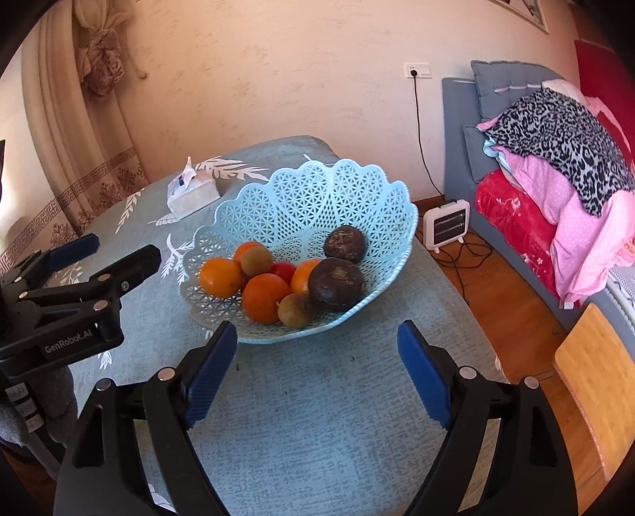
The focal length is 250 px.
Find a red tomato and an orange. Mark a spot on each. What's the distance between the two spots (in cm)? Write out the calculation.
Red tomato: at (283, 269), depth ≈ 20.7 cm
Orange: at (265, 291), depth ≈ 17.5 cm
Gap in the image plane ≈ 1.7 cm
Depth gap = 20.7 − 17.5 = 3.2 cm
Total distance = √(gap in the image plane² + depth gap²) = √(1.7² + 3.2²) = 3.6 cm
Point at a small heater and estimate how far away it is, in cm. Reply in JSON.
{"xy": [444, 222], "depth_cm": 113.7}
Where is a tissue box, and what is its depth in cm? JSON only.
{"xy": [193, 189], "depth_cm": 37.6}
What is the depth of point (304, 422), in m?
0.134
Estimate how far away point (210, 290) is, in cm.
19.3
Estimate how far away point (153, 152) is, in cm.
96.3
